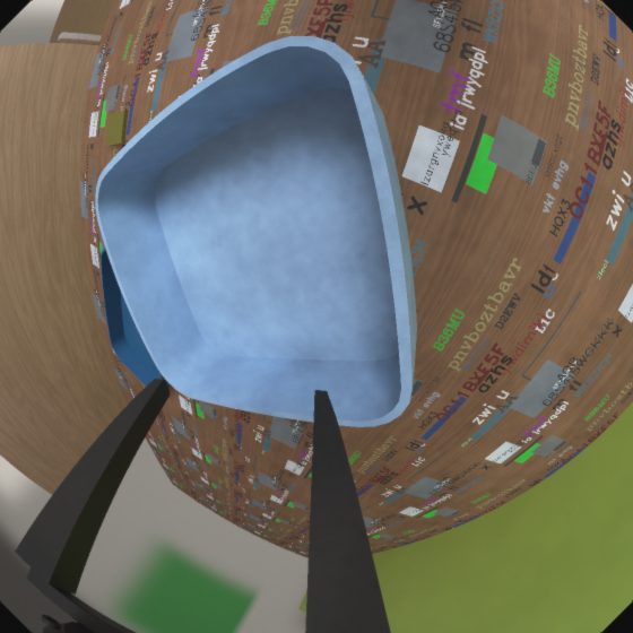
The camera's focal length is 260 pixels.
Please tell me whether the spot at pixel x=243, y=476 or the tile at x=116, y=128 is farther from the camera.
the spot at pixel x=243, y=476
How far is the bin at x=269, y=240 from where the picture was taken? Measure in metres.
0.238 metres
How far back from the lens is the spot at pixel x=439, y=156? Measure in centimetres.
15.7 centimetres
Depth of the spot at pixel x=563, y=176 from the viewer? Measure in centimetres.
12.0 centimetres
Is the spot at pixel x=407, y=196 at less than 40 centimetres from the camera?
yep
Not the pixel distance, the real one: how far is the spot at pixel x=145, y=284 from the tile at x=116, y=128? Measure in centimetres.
24.1 centimetres
